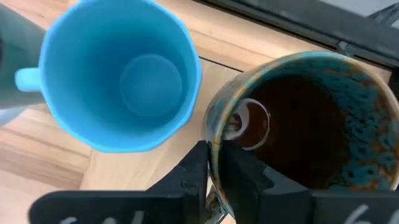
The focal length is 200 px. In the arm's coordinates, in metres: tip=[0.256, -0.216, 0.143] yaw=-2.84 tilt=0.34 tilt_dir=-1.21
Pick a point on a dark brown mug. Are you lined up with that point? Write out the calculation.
Dark brown mug: pixel (299, 121)
Where the gripper would land: (217, 148)
Offset right in the image ≈ 0.074 m
Offset up in the image ≈ 0.010 m
Image right, in the arm's axes = (cos(yaw), sin(yaw)) = (cos(-2.84), sin(-2.84)) = (-0.955, -0.297)
Image up, in the arm's axes = (-sin(yaw), cos(yaw)) = (0.297, -0.955)
Move = offset right · image right + offset up · image up = 0.074 · (-0.955, -0.297) + 0.010 · (0.297, -0.955) = (-0.068, -0.032) m
Goal = tip + move = (0.256, -0.216) + (-0.068, -0.032) = (0.188, -0.248) m
Distance to move = √((-0.068)² + (-0.032)²) = 0.075 m
Lined up (within 0.02 m)? 0.075 ≥ 0.02, so no
